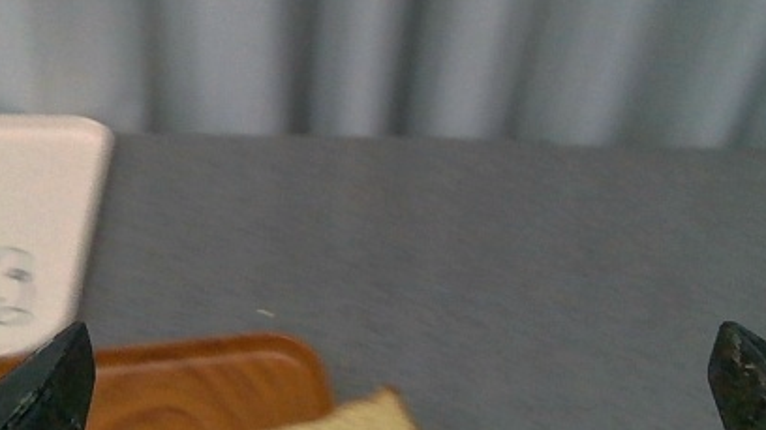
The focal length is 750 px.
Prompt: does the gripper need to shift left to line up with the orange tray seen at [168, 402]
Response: Yep.

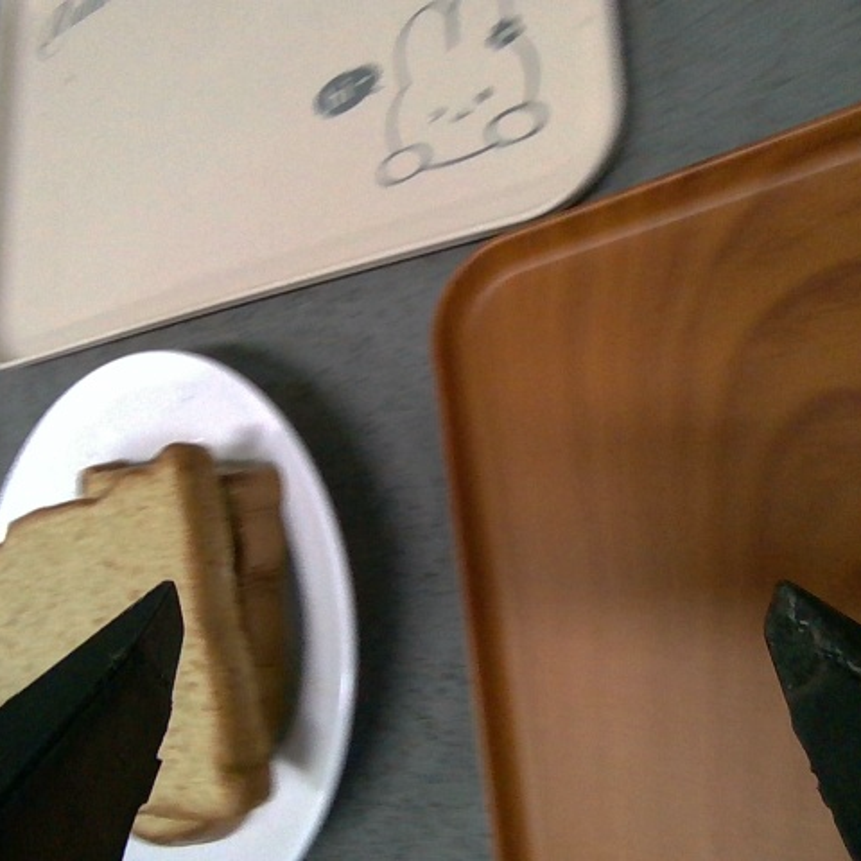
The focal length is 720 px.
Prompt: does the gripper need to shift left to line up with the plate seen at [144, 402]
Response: Yep.

